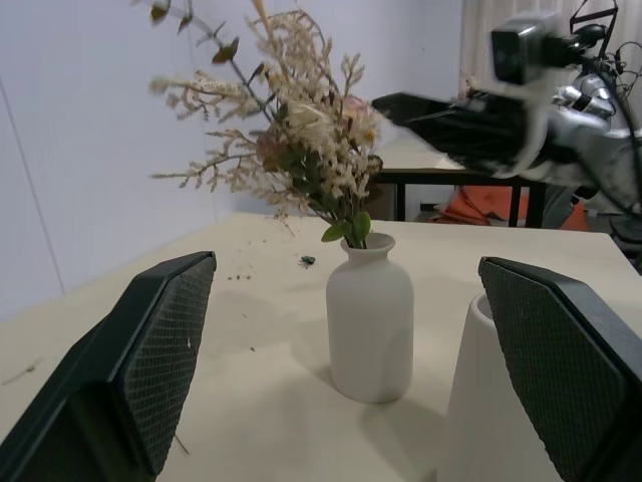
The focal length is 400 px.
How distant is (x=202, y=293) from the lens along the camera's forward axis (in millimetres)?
90

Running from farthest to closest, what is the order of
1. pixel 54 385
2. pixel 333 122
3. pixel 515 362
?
pixel 333 122
pixel 515 362
pixel 54 385

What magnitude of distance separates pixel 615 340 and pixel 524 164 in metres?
0.274

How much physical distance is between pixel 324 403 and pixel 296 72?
27.8 centimetres

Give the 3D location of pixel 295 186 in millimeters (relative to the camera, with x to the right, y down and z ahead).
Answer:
(-18, -40, 284)

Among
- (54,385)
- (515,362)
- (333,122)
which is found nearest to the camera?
(54,385)

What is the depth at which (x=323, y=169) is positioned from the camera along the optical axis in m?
0.275

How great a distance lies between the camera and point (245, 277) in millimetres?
631

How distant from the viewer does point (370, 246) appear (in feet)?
1.127

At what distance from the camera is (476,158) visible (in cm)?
30.9

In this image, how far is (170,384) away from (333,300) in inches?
10.94

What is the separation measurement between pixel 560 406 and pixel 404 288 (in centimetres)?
25.6

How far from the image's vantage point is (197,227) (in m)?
0.836

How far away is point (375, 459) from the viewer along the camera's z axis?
296mm

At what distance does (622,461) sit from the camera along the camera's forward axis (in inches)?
2.40

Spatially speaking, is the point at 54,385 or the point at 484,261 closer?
the point at 54,385

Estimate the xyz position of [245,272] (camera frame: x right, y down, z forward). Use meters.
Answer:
(-0.124, 0.050, 0.653)

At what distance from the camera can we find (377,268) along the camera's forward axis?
324mm

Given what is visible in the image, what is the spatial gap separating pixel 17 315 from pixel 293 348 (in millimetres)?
425

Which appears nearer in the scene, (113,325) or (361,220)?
(113,325)

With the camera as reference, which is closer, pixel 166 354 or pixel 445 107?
pixel 166 354

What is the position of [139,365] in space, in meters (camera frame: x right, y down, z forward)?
(-0.029, 0.020, 0.063)

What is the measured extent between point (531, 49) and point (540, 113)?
0.047 metres
